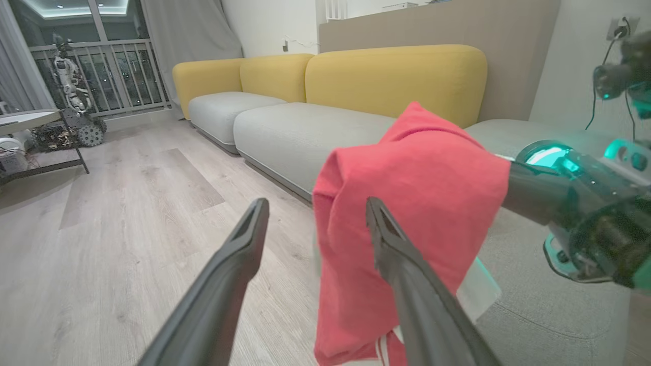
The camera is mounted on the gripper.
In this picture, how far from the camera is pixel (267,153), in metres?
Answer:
1.34 metres
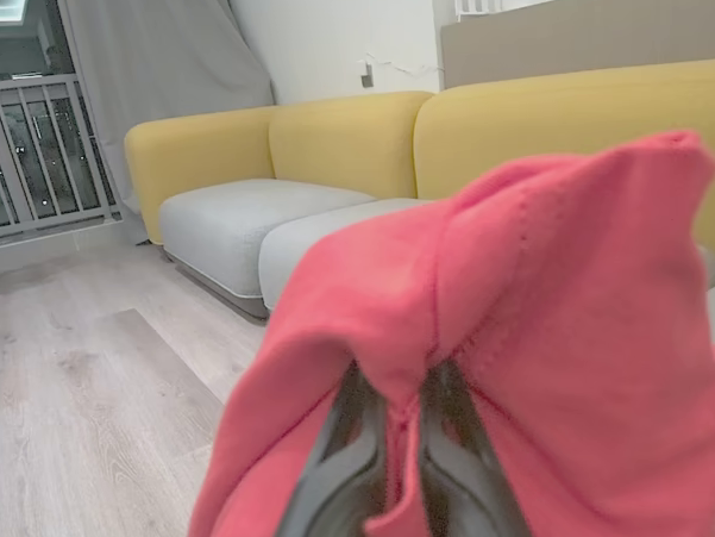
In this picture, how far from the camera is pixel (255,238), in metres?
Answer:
1.84 metres
